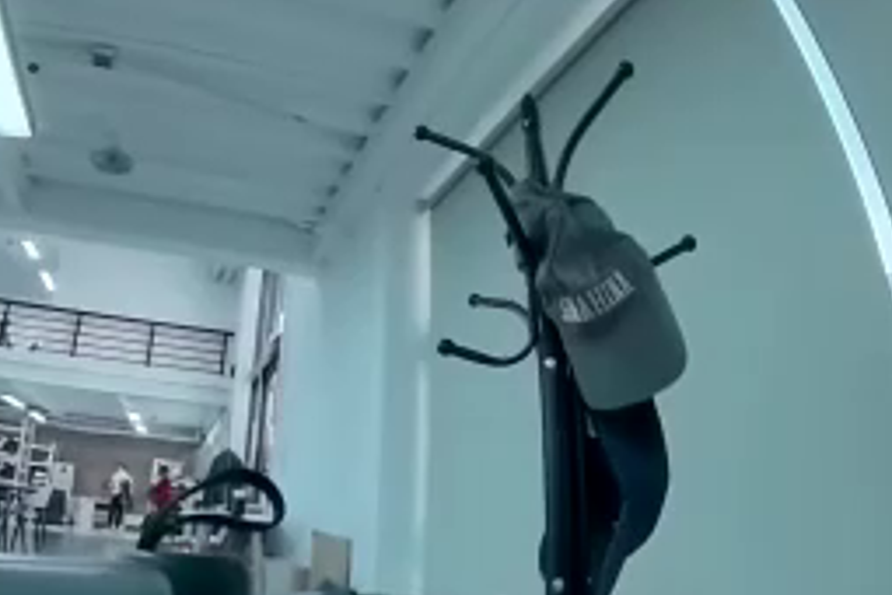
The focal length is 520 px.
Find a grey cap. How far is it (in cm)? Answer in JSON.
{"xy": [610, 306], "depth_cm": 48.2}
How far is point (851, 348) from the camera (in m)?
0.743
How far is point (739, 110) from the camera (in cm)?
98.8
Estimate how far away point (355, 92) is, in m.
2.260
